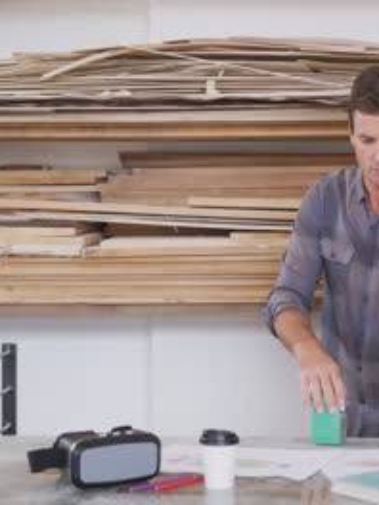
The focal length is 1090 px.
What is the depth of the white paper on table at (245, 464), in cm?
189.6
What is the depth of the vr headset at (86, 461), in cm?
172.4
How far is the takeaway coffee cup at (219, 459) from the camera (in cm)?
170.5
